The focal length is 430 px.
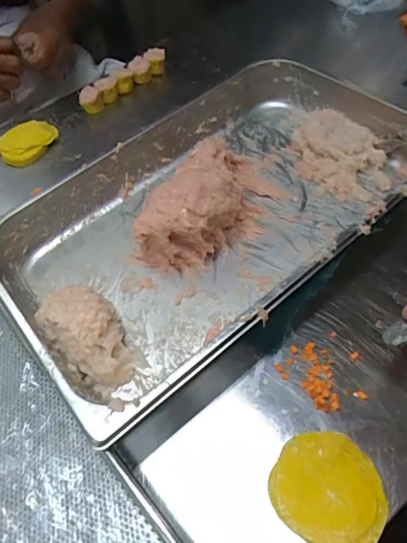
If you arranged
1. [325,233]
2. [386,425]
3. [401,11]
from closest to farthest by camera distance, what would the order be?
[386,425], [325,233], [401,11]

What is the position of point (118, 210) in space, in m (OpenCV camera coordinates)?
(-0.119, -0.085, 0.605)

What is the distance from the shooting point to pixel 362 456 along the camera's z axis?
38.7 centimetres

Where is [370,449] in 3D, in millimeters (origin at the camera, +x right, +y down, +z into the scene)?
(152, 161, 393)

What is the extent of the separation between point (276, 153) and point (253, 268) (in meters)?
0.206

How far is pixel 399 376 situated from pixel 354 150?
0.303 metres

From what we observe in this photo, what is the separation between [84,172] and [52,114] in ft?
0.880

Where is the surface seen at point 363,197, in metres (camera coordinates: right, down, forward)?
(0.205, -0.095, 0.561)

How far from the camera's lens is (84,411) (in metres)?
0.378

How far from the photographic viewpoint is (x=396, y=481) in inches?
14.72

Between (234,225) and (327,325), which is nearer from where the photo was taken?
(327,325)

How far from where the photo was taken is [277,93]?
2.258 ft

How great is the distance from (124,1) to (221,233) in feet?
3.370

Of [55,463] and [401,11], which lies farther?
[401,11]

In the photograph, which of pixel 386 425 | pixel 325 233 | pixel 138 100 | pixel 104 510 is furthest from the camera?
pixel 138 100

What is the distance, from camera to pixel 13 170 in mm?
695

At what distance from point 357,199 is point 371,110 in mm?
127

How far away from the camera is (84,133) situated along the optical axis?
73.0cm

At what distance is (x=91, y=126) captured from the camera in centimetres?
74.3

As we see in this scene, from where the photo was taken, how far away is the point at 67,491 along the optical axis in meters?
0.379

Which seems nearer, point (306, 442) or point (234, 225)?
point (306, 442)

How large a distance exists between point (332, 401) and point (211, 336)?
0.137 m

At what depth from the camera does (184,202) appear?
0.483 m
